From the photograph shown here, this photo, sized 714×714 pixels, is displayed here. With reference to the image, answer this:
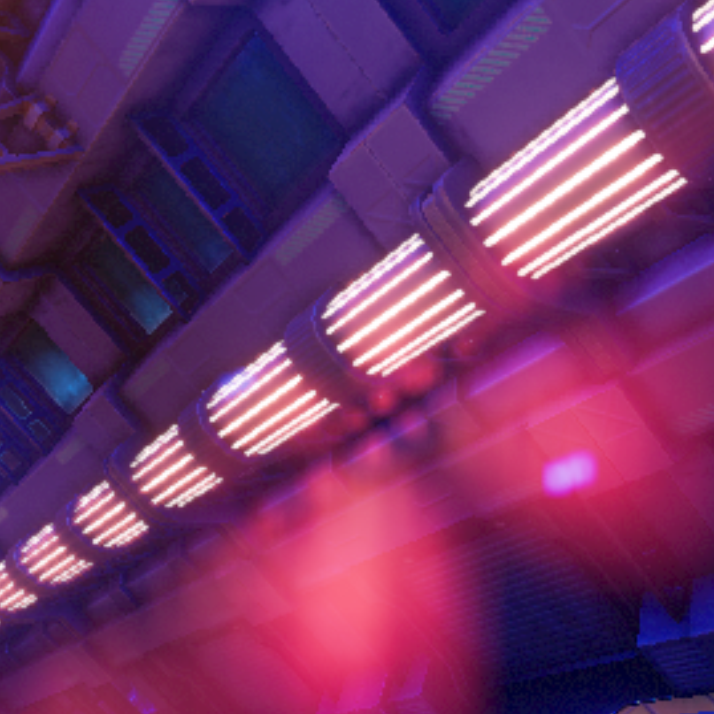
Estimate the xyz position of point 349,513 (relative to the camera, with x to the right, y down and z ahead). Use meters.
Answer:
(-0.07, 1.59, 8.35)

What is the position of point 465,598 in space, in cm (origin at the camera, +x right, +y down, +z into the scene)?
(119, 265, 900)

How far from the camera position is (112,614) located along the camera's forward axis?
497 inches

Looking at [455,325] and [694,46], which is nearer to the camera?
[694,46]

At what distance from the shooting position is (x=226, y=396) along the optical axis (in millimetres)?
7641

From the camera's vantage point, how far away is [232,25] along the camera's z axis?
698cm

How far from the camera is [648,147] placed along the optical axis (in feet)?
15.6

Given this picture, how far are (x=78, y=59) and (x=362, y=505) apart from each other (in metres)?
4.62

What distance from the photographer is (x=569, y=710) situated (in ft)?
27.1

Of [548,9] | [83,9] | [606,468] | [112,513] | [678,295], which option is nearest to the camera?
[548,9]

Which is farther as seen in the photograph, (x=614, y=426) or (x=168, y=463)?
(x=168, y=463)

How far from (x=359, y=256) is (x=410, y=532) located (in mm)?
2827

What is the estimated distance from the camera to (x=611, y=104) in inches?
188

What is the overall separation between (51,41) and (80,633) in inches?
351

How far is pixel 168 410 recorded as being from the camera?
8961 millimetres

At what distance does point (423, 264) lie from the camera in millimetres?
5858

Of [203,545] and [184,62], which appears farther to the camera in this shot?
[203,545]

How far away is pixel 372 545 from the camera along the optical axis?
841cm

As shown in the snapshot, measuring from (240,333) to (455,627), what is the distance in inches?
165

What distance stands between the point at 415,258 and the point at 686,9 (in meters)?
2.20

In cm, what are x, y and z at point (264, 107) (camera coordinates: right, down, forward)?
(-78, -208, 742)

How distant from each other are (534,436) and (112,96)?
4.42m

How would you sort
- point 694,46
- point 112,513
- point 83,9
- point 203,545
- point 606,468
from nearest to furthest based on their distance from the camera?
1. point 694,46
2. point 606,468
3. point 83,9
4. point 112,513
5. point 203,545
